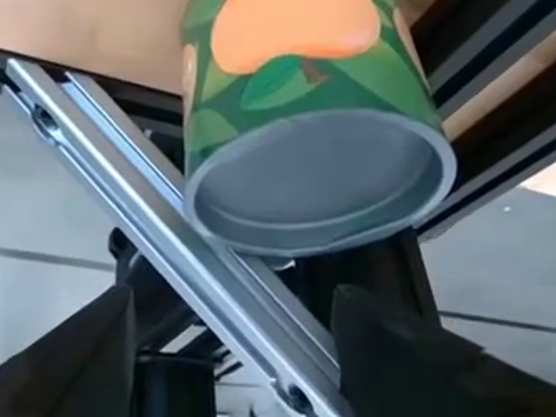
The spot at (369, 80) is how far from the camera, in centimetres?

11 cm.

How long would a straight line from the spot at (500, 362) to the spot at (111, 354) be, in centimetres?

6 cm.

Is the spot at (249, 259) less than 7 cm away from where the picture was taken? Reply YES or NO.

NO.

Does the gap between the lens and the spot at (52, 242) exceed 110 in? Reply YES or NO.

NO.

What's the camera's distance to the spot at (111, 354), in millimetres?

80 mm.

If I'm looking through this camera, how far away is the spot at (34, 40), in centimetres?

15 cm.

